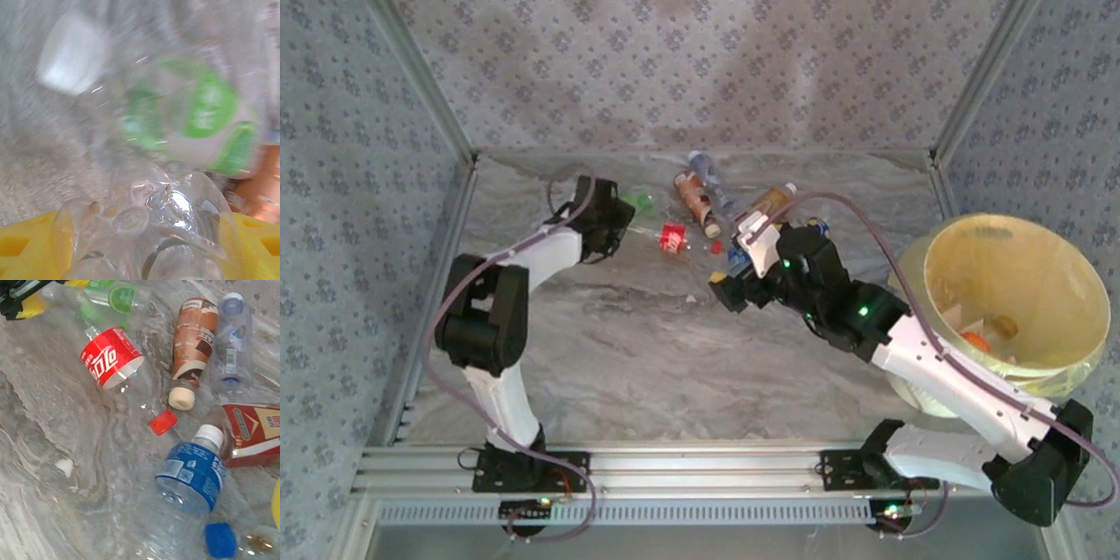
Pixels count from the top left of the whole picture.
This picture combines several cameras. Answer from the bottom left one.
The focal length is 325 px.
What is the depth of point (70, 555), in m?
0.314
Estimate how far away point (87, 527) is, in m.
0.330
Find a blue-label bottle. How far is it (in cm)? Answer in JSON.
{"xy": [192, 476], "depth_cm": 31.1}
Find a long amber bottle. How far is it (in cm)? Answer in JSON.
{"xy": [279, 431], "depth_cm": 35.2}
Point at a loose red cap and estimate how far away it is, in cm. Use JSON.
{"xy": [162, 420], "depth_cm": 35.3}
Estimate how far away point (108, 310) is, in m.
0.467
